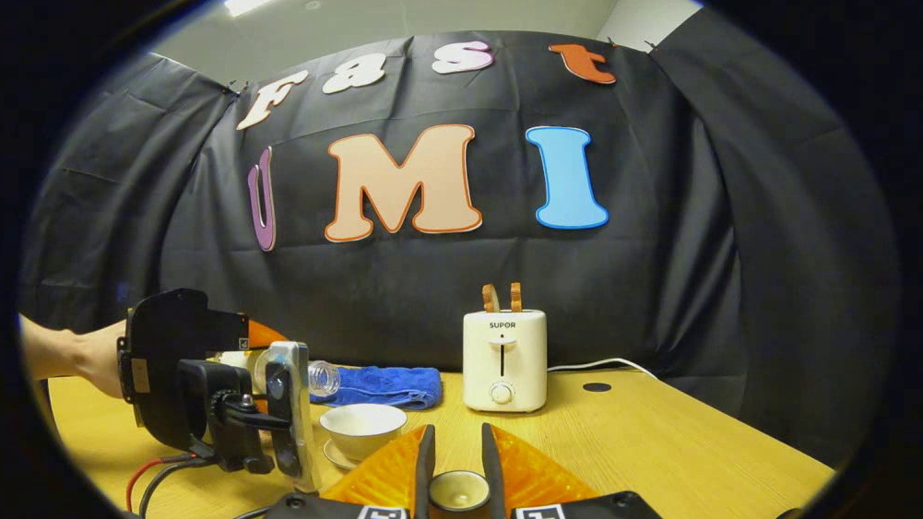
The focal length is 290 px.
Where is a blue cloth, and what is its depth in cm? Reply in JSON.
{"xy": [397, 386], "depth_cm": 47.1}
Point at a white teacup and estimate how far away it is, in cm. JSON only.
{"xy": [364, 425], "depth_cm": 26.3}
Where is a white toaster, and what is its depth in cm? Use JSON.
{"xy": [503, 351], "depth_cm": 40.4}
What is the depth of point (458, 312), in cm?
64.6
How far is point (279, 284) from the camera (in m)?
0.704
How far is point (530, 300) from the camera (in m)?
0.616
